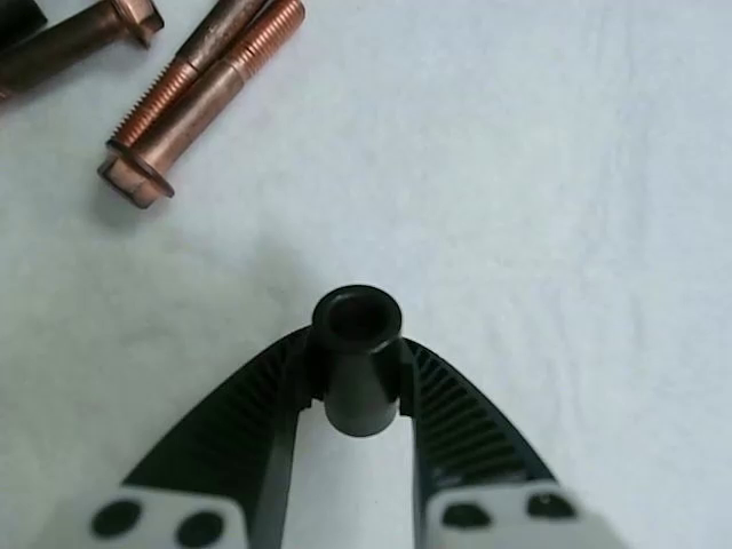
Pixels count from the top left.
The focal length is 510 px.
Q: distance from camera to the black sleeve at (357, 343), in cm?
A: Around 10.7 cm
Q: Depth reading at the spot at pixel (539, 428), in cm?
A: Around 14.7 cm
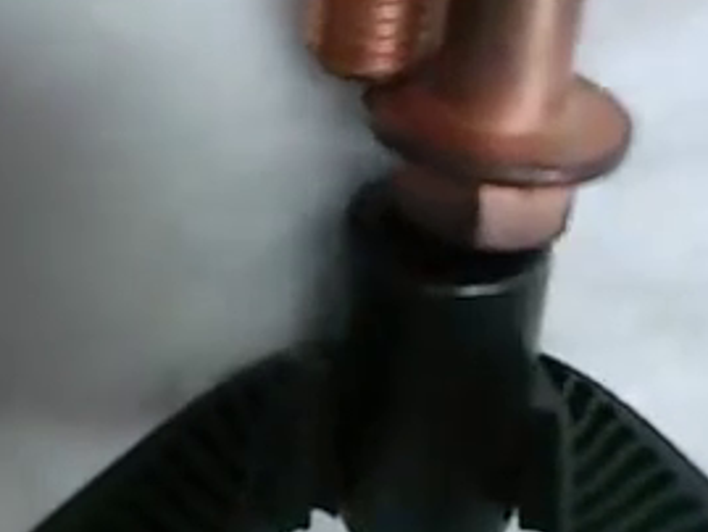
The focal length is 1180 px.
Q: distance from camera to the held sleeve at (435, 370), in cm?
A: Around 10.2 cm
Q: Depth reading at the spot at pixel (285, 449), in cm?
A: Around 11.0 cm
